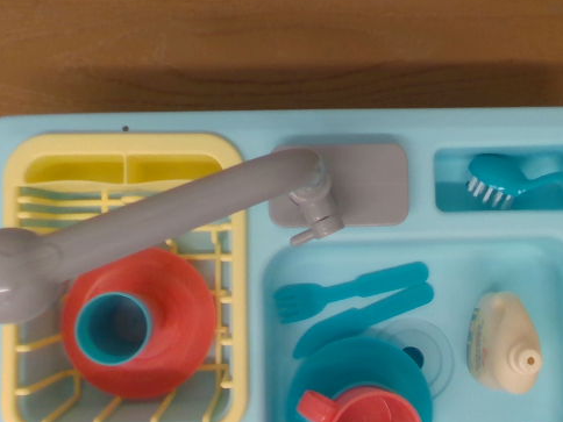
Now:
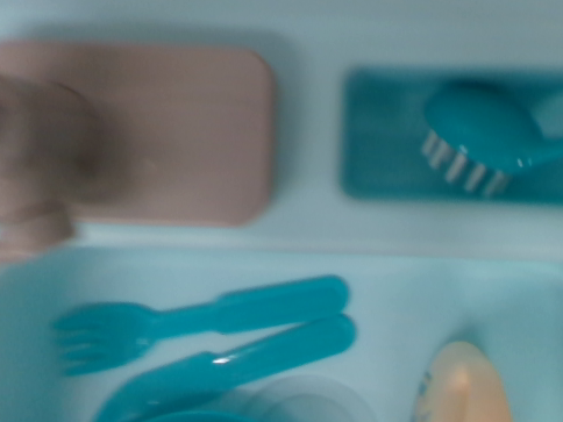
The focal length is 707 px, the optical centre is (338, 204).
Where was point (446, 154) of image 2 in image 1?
[482, 188]
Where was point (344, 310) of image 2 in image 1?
[427, 280]
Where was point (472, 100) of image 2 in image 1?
[493, 163]
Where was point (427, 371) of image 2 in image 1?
[475, 308]
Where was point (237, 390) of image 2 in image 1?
[371, 328]
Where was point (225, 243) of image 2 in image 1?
[384, 236]
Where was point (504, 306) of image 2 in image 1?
[512, 272]
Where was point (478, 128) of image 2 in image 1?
[497, 175]
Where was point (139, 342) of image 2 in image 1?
[316, 304]
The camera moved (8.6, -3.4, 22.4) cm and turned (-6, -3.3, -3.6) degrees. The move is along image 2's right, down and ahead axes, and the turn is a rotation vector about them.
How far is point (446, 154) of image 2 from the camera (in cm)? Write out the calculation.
Same point in image 1: (482, 188)
Lens distortion: small
Without the rotation = (482, 188) rotated by (6, 3.3, 3.6) degrees = (529, 123)
Parallax in x = 529 - 446 = 83 px
Pixels from centre = 529 - 338 = 191 px
Depth = (focal length * move right - pixels from centre * move ahead) / parallax = (707 * 8.6 - 191 * 22.4) / 83 = (6080.2 - 4278.4) / 83 = 1801.8 / 83 = 21.7 cm
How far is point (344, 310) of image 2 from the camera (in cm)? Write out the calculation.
Same point in image 1: (427, 280)
Lens distortion: small
Without the rotation = (427, 280) rotated by (6, 3.3, 3.6) degrees = (465, 213)
Parallax in x = 465 - 344 = 121 px
Pixels from centre = 465 - 338 = 127 px
Depth = (focal length * move right - pixels from centre * move ahead) / parallax = (707 * 8.6 - 127 * 22.4) / 121 = (6080.2 - 2844.8) / 121 = 3235.4 / 121 = 26.7 cm
